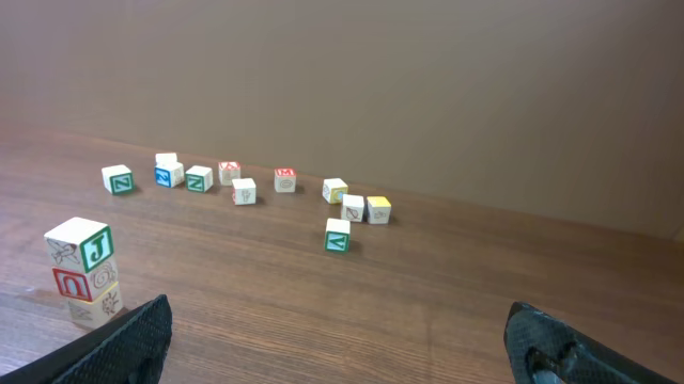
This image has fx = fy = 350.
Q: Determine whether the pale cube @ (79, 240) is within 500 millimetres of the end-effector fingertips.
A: yes
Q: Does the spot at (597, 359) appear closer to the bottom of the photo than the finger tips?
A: yes
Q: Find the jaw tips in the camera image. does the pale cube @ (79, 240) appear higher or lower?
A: higher
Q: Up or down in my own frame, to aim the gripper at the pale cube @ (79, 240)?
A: down
